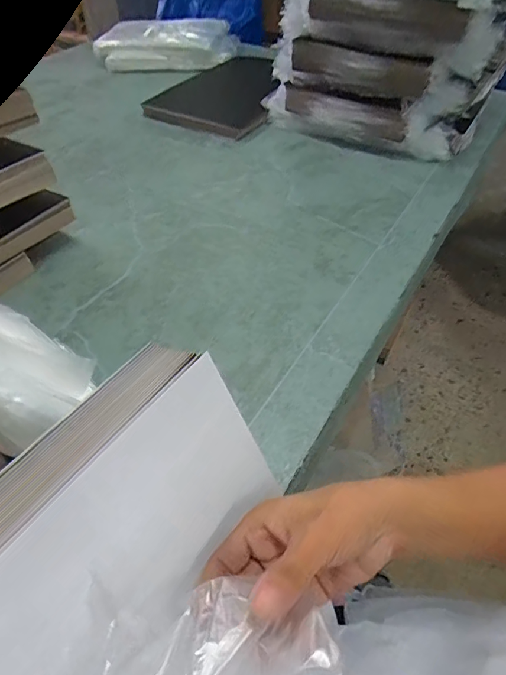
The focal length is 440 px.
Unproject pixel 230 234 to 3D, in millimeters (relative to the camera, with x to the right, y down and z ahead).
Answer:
(-33, -154, 650)

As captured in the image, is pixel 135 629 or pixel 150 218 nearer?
pixel 135 629

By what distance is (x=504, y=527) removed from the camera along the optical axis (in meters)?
0.29

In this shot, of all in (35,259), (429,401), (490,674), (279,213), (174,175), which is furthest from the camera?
(429,401)

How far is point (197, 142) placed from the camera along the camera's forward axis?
0.90 meters

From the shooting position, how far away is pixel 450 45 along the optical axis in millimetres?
677

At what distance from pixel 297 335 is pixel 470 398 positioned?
47.52 inches

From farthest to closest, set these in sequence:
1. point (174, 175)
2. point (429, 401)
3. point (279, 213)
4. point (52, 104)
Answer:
point (429, 401) > point (52, 104) > point (174, 175) > point (279, 213)

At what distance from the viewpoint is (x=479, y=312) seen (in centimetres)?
175.9

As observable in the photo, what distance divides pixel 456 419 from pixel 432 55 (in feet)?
3.58

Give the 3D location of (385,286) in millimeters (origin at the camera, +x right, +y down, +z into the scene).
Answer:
(175, -67, 575)

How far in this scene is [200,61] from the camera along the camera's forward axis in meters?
1.17

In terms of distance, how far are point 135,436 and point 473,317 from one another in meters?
1.78

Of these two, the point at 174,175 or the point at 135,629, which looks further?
the point at 174,175

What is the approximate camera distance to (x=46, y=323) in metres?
0.55

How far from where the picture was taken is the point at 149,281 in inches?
23.46

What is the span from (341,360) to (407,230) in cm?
27.3

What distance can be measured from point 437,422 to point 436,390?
5.34 inches

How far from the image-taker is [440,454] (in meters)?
1.36

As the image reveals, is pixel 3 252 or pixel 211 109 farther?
pixel 211 109

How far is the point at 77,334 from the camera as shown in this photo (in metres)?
0.53

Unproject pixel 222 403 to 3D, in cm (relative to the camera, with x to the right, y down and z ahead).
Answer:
(-1.9, 4.2, 27.9)

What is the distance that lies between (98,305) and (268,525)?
402 mm
